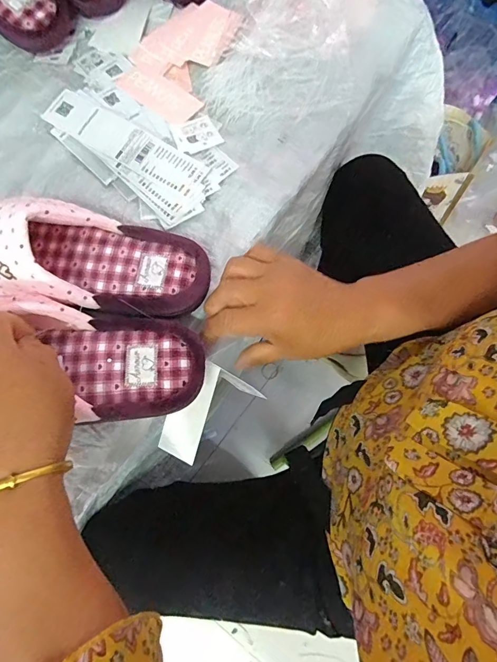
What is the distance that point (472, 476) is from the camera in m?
0.224

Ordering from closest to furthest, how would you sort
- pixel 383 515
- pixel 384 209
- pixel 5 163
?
1. pixel 383 515
2. pixel 5 163
3. pixel 384 209

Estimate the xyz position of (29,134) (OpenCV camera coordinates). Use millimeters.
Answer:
(-237, -213, 422)

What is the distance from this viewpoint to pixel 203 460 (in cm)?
80.8

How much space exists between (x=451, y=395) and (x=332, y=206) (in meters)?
0.356

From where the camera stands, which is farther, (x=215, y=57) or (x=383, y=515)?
(x=215, y=57)

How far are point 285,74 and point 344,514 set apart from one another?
447mm

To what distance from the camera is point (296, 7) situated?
43.7cm

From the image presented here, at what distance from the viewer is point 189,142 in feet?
1.334

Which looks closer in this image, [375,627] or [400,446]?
[375,627]

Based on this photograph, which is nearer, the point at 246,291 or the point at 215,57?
the point at 246,291

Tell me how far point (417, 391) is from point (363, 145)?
0.494 metres

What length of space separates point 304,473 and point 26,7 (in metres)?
0.610

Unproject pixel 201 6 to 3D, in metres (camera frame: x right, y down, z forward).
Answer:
(-0.055, -0.386, 0.463)

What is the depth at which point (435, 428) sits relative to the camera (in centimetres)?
25.5

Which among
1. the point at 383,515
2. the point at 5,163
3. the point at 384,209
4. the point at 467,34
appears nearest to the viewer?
the point at 383,515

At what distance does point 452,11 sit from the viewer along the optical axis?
3.073 feet

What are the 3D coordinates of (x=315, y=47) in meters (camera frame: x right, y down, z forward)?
(0.073, -0.309, 0.425)

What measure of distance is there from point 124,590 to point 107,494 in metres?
0.100

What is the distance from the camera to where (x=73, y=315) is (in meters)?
0.321

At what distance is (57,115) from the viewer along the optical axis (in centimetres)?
41.9

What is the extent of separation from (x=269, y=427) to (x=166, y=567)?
47.6 cm

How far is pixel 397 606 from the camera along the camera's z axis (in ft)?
0.699
